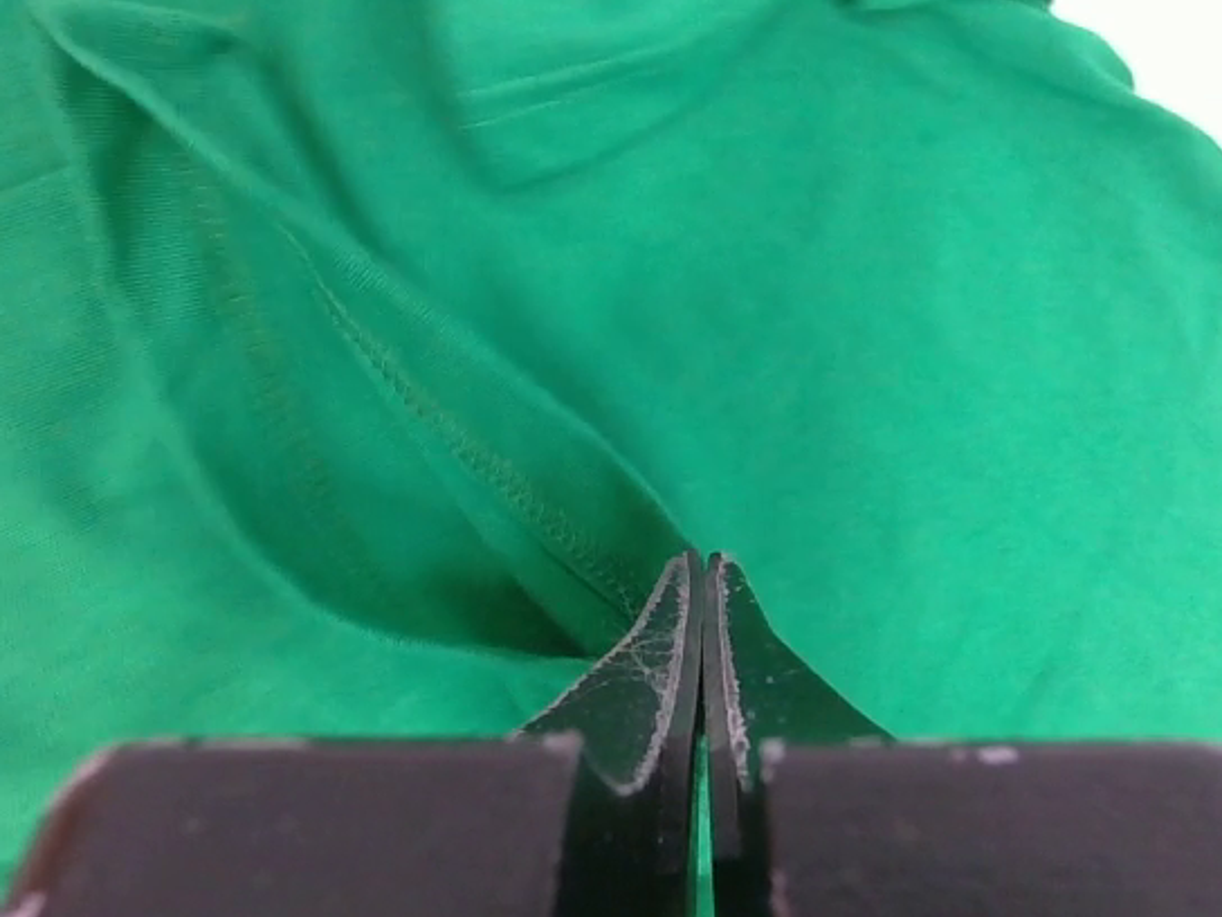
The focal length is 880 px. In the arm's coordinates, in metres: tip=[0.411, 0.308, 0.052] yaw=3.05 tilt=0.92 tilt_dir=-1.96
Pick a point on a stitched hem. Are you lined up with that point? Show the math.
Stitched hem: pixel (531, 509)
Where the gripper would land, going straight down: (649, 563)
Gap right in the image ~ -0.024 m
Gap up in the image ~ 0.012 m
Image right, in the arm's axes = (cos(yaw), sin(yaw)) = (cos(3.05), sin(3.05)) = (-0.996, 0.091)
Image up, in the arm's axes = (-sin(yaw), cos(yaw)) = (-0.091, -0.996)
Move = gap right * image right + gap up * image up = -0.024 * (-0.996, 0.091) + 0.012 * (-0.091, -0.996) = (0.023, -0.014) m
Target = tip + move = (0.411, 0.308) + (0.023, -0.014) = (0.434, 0.294) m
Distance to move = sqrt(0.023**2 + (-0.014)**2) = 0.027 m
Lined up (within 0.02 m)? 0.027 >= 0.02, so no
